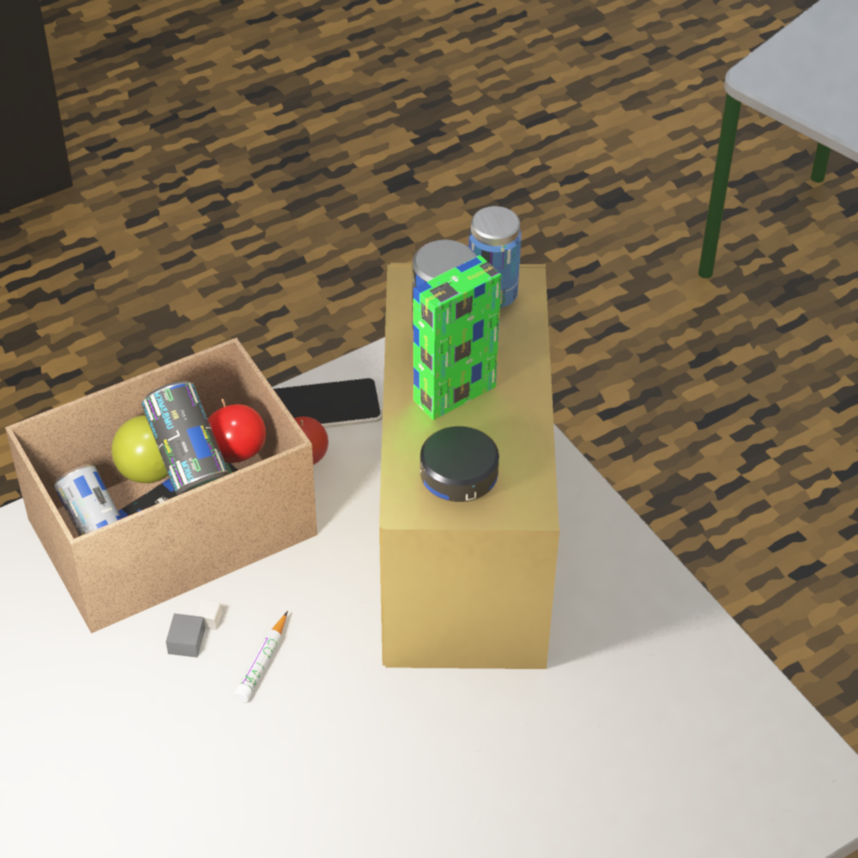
<question>Check whether the distance from the camera to the spot at x=608, y=760 is below 1.1 m. Answer yes or no.</question>
<answer>No</answer>
<question>Hey, which is nearer the camera, the phone at x=334, y=401 or the can at x=459, y=463?</question>
<answer>The can</answer>
<question>Depth check: is the spot at x=794, y=136 in front of the spot at x=240, y=371 from the camera's point of view? Answer yes or no.</question>
<answer>No</answer>
<question>Estimate, in the real 3D scene, the distance from the marker at x=260, y=661 to the box at x=456, y=336.</question>
<answer>Around 0.45 m</answer>
